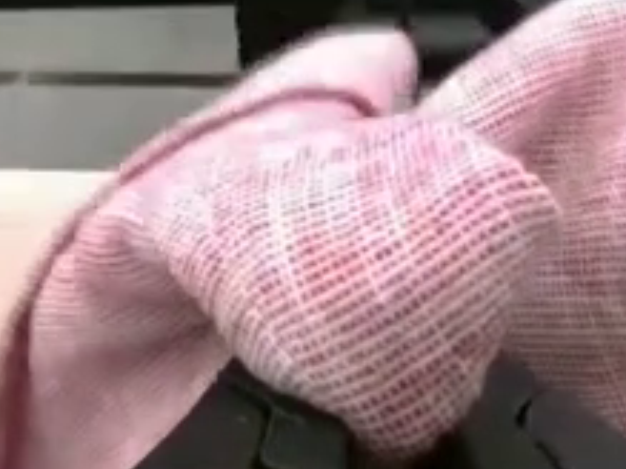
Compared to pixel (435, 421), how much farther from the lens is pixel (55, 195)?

34.4 centimetres

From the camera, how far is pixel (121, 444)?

11.5 centimetres

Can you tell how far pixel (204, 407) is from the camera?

7.3 centimetres

